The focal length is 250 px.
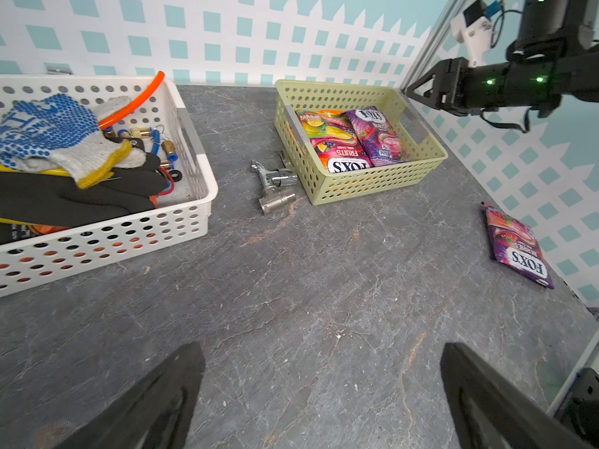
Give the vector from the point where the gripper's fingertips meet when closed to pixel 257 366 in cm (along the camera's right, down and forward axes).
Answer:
(-5.2, 9.7, 18.7)

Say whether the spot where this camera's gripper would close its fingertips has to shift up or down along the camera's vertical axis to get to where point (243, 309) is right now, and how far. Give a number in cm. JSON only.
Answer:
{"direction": "down", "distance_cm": 4.7}

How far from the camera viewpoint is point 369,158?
0.45 meters

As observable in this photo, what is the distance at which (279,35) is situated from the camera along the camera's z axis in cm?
52.9

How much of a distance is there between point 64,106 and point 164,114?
0.395 feet

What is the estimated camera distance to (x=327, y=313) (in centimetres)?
33.3

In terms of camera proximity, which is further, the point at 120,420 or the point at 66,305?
the point at 66,305

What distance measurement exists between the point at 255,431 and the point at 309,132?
387 mm

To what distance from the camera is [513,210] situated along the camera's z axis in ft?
2.02

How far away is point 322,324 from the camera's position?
0.32 meters

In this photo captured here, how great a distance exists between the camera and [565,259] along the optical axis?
54.2 centimetres

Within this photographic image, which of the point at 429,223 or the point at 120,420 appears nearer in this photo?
the point at 120,420

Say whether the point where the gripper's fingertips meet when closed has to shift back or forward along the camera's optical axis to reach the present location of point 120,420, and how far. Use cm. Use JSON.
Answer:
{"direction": "back", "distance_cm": 3.1}

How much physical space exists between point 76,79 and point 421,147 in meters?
0.56

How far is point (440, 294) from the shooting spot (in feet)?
1.29

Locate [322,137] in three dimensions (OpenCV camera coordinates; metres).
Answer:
(0.041, -0.140, 0.428)

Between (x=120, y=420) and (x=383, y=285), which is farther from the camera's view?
(x=383, y=285)

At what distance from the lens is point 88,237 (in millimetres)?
246

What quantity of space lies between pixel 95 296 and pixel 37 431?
0.10 meters

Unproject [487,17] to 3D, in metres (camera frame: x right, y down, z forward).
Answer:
(0.284, -0.291, 0.348)

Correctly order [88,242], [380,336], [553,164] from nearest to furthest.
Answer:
[88,242], [380,336], [553,164]

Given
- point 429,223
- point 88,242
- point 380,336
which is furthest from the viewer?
point 429,223

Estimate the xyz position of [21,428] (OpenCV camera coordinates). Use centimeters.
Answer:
(-22.2, 15.3, 22.4)

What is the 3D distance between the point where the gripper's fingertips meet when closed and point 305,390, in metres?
0.22

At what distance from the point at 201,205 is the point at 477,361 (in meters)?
0.27

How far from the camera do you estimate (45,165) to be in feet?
0.79

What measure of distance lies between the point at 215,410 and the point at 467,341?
1.142ft
